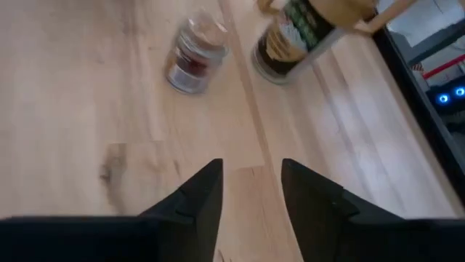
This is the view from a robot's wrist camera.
I'd like to know the width of the tan-lidded jar located at (197, 54). Measure in inches. Reply in plain English.
About 1.4in across.

What length does the tan-lidded jar located at (197, 54) have? Measure in inches. Reply in plain English.
close to 2.5in

